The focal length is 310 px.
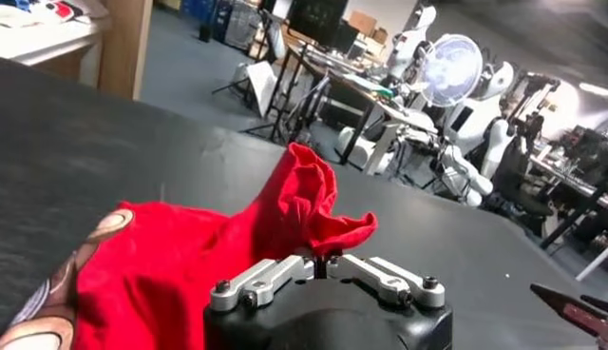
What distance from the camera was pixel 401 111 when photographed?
171.8 cm

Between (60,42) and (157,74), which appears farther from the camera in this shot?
(157,74)

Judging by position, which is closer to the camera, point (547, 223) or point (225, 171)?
point (225, 171)

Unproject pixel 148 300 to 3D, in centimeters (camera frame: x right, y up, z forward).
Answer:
(-11.2, -8.9, 22.3)

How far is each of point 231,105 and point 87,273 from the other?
10.053ft

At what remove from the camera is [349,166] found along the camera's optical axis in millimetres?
2946

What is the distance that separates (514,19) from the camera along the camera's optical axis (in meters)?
5.18

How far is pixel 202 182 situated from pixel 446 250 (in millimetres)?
422

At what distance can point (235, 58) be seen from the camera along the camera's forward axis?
5.03 meters

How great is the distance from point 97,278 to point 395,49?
9.502 feet

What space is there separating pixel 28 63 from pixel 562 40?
6566mm

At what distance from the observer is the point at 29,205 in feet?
0.91

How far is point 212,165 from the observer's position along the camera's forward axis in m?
0.46

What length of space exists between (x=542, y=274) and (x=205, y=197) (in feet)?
2.18

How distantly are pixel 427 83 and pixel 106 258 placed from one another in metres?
1.67

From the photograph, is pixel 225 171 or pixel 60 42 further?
pixel 60 42

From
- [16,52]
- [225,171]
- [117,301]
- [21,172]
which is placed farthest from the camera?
[16,52]

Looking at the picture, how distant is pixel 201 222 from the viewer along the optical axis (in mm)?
305

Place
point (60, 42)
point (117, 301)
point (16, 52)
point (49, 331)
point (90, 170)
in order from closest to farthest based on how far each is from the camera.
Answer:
point (49, 331) → point (117, 301) → point (90, 170) → point (16, 52) → point (60, 42)

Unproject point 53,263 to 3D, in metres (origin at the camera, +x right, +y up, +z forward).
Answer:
(-0.198, -0.069, 0.244)

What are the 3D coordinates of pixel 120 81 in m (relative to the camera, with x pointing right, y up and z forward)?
(-0.570, 0.292, 0.957)

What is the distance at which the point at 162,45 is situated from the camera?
3986mm

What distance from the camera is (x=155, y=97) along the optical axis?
2.57 meters
